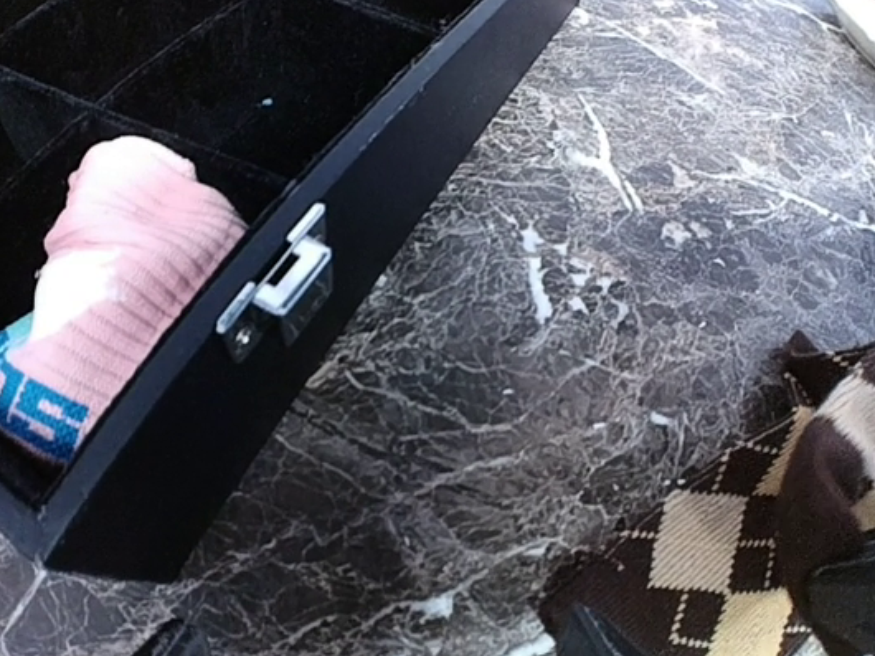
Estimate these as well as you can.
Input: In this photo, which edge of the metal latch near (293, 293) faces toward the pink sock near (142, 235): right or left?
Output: left
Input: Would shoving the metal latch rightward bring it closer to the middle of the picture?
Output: yes
